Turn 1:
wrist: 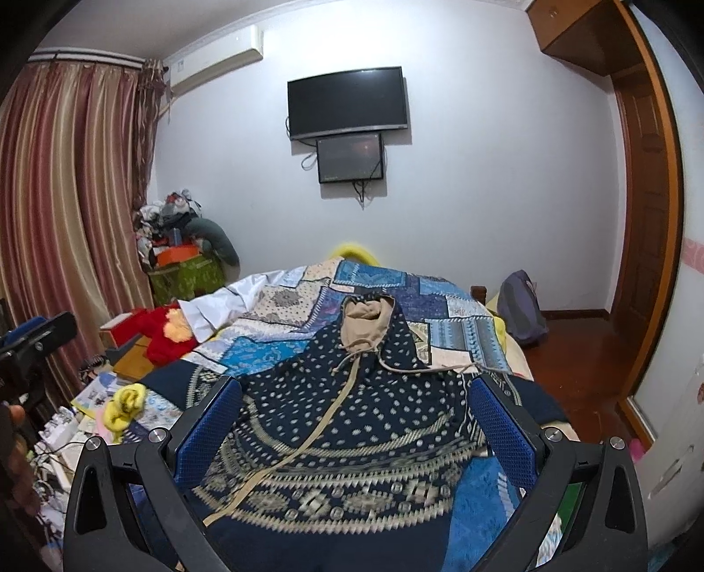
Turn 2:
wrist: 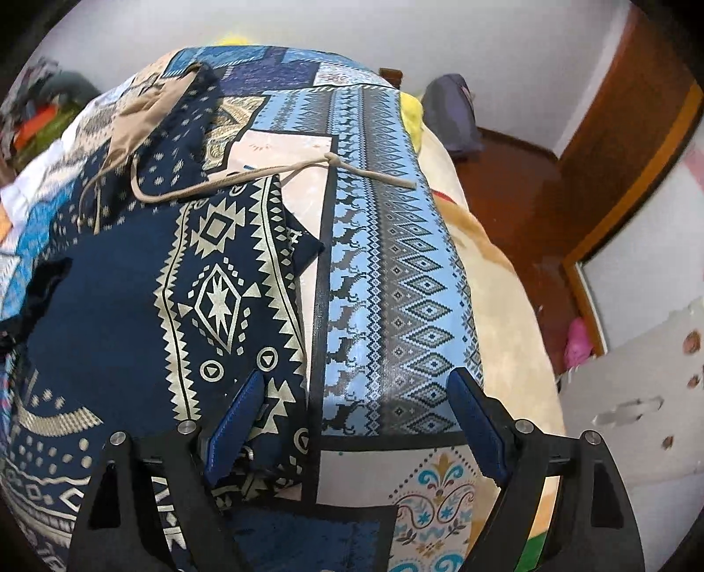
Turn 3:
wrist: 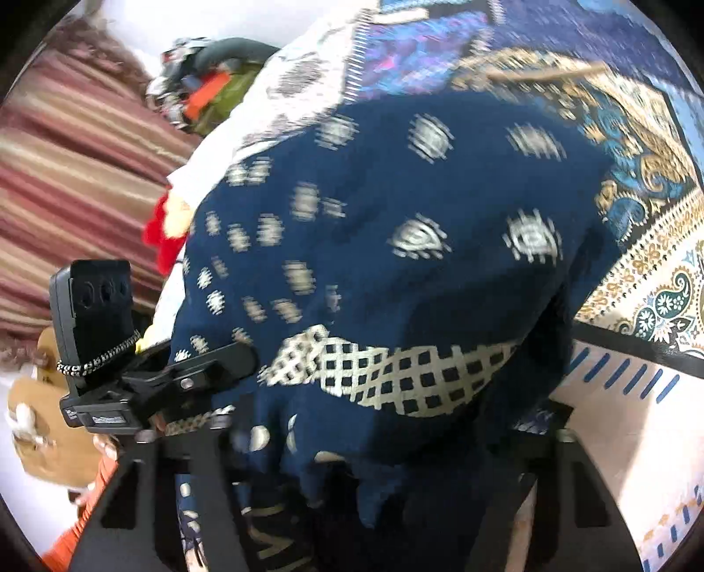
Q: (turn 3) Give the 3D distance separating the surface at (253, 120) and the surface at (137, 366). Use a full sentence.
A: The distance separating the surface at (253, 120) and the surface at (137, 366) is roughly 53.8 centimeters.
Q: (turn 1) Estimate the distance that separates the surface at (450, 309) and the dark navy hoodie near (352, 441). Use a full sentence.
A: A straight line from the surface at (450, 309) to the dark navy hoodie near (352, 441) would be 51.2 centimeters long.
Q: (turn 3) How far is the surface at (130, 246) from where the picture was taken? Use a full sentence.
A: As far as I can tell, the surface at (130, 246) is 127.2 centimeters from the camera.
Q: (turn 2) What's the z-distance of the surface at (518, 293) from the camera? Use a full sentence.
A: Looking through the camera, the surface at (518, 293) is about 19.9 centimeters away.
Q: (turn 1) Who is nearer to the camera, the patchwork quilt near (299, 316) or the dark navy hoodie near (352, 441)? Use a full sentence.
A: Weighing the patchwork quilt near (299, 316) against the dark navy hoodie near (352, 441) for camera distance, the nearer is the dark navy hoodie.
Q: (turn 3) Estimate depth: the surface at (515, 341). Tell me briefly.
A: The depth of the surface at (515, 341) is 7.1 centimeters.
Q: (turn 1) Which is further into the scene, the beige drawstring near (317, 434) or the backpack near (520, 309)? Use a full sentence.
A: Checking the beige drawstring near (317, 434) against the backpack near (520, 309), the farther from the camera turns out to be the backpack.
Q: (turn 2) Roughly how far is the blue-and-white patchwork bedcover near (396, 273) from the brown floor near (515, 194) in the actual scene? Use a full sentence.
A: distance from the blue-and-white patchwork bedcover near (396, 273) to the brown floor near (515, 194) is roughly 139.7 centimeters
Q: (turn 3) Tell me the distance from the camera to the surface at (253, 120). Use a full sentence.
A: The surface at (253, 120) appears at a camera distance of 46.1 centimeters.
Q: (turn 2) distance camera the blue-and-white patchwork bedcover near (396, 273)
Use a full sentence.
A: Seen from the camera, the blue-and-white patchwork bedcover near (396, 273) lies at a depth of 14.9 centimeters.
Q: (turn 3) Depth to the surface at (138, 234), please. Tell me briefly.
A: The surface at (138, 234) sits 128.1 centimeters from the camera.
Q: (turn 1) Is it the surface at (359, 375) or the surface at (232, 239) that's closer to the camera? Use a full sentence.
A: Measured from the camera, the closer of the surface at (359, 375) and the surface at (232, 239) is the surface at (359, 375).
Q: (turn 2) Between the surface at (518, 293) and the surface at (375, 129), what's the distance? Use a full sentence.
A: The distance of the surface at (518, 293) from the surface at (375, 129) is about 23.4 centimeters.
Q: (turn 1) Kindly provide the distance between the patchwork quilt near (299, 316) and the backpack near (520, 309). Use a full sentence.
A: The real-world distance between the patchwork quilt near (299, 316) and the backpack near (520, 309) is approximately 136.8 centimeters.
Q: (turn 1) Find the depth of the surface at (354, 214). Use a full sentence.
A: The camera is separated from the surface at (354, 214) by 172.0 centimeters.
